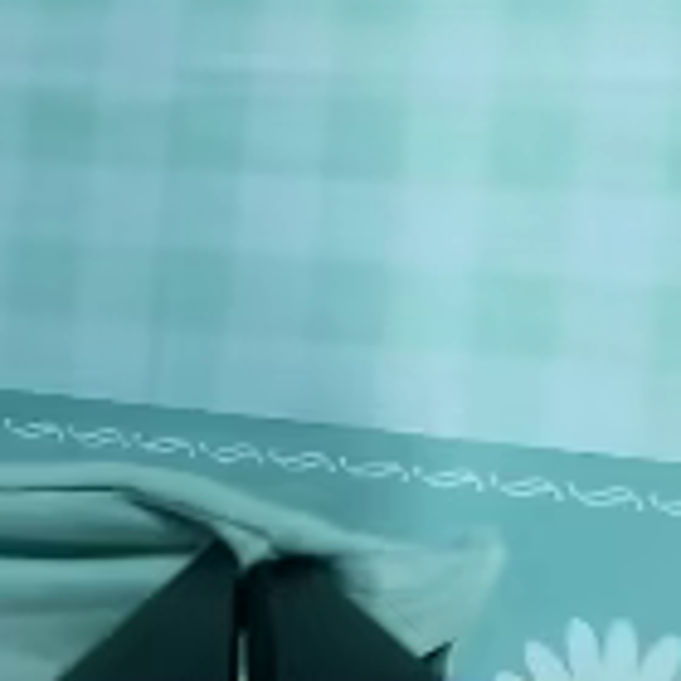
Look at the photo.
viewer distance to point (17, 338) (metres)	0.583
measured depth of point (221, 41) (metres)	0.584
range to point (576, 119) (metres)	0.553
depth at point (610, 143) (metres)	0.551
